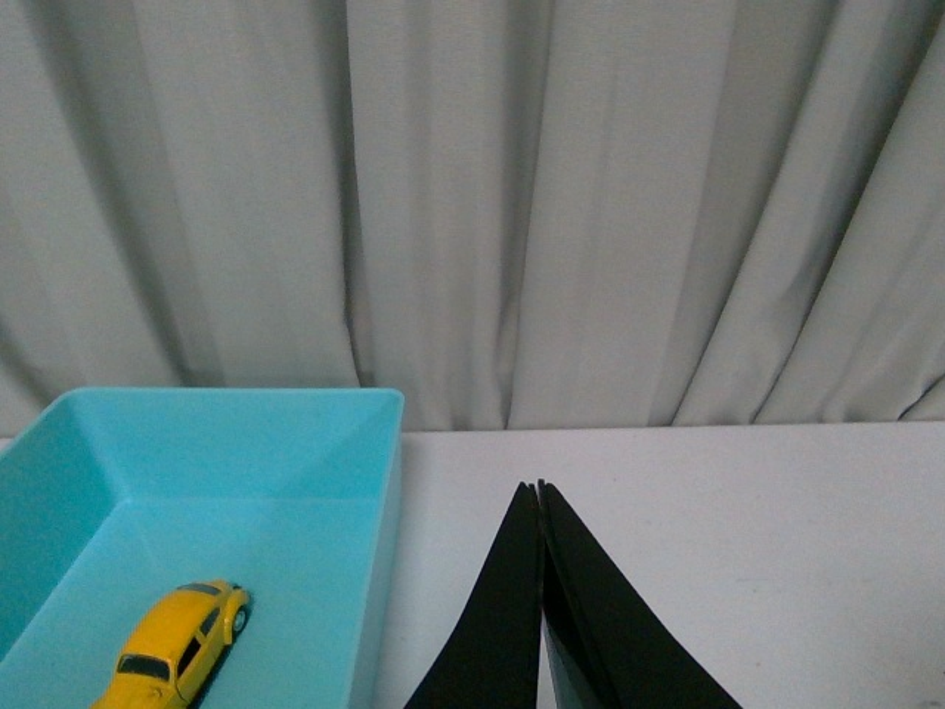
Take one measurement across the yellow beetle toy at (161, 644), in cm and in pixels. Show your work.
Actual size ≈ 4.8 cm
Edge pixels: (136, 628), (210, 676)
Size in pixels = √((210 - 136)² + (676 - 628)²) = 88 px
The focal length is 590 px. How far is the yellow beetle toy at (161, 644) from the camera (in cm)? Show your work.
Depth = focal length × actual size / size in pixels = 590 × 4.8 / 88 = 32.2 cm
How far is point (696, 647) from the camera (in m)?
0.355
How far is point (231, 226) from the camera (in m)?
0.393
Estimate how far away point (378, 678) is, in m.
0.333
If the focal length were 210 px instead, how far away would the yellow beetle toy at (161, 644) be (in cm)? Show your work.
Depth = focal length × actual size / size in pixels = 210 × 4.8 / 88 = 11.5 cm
